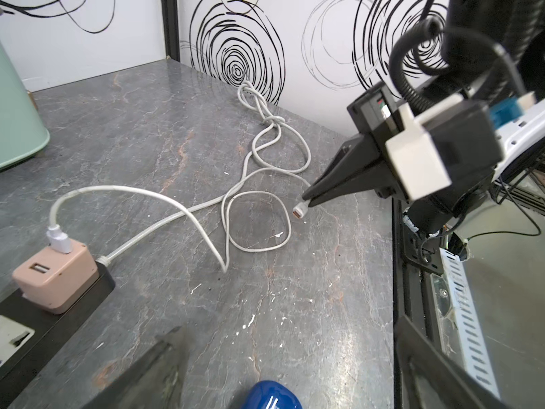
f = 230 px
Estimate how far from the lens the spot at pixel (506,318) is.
Estimated at 0.325 metres.

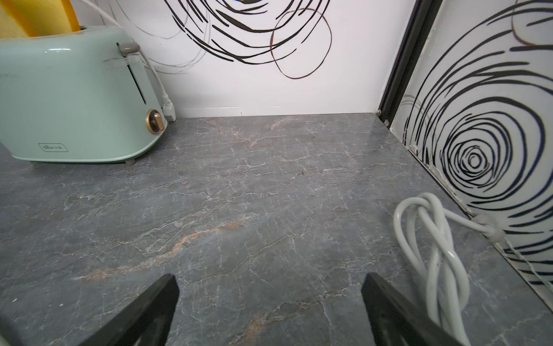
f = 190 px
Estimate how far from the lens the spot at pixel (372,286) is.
Estimated at 0.089 metres.

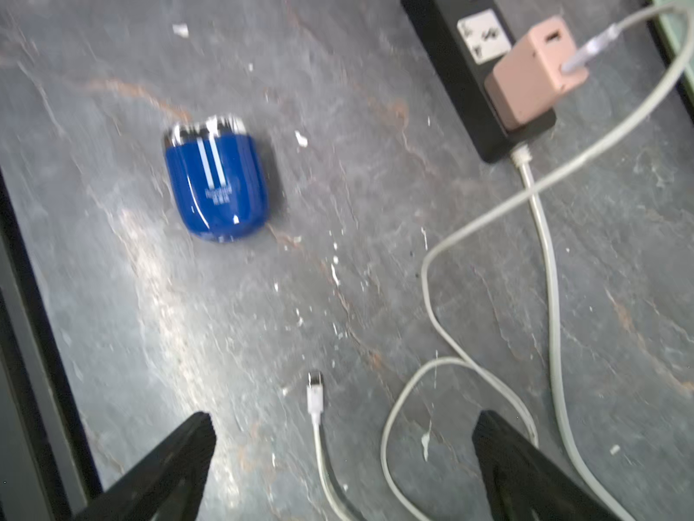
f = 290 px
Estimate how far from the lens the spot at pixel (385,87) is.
Estimated at 0.235 metres.

